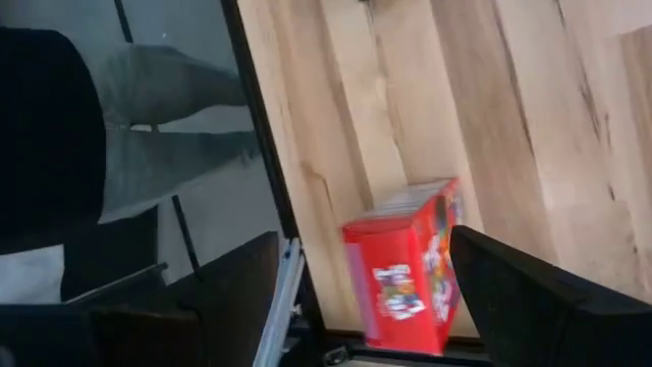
1. The red box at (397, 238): how far in front of the fingers, along the direction the hand points? Use centimetres. No need to be exact. Format: JSON
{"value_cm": 5}
2. What side-to-side motion aligns the claw with the red box? Use centimetres. No need to be exact. Format: JSON Positive means right.
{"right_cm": 2}
